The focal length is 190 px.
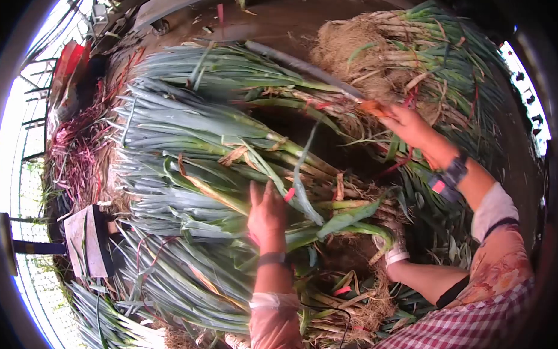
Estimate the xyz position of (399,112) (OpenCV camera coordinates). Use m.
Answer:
(0.230, -0.120, 0.285)

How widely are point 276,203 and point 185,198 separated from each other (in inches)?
9.53

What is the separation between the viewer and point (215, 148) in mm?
429

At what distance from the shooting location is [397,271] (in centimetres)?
43.8

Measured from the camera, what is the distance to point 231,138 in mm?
414

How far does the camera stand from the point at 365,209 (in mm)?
372

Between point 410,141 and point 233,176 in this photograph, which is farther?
point 233,176

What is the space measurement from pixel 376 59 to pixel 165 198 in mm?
760

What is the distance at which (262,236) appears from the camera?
1.220 feet

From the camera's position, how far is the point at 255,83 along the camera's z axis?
1.599 ft

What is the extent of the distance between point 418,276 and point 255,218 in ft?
1.657

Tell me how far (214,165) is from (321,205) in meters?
0.263

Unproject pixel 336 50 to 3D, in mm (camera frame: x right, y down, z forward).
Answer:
(209, -456, 539)

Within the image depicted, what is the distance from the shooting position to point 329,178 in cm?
41.8

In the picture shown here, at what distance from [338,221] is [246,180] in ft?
0.768

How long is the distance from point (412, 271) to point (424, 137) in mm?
412

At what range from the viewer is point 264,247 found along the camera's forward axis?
0.366m

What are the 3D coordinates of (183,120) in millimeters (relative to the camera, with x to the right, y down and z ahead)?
(-246, -141, 416)

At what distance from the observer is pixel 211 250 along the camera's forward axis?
1.453ft
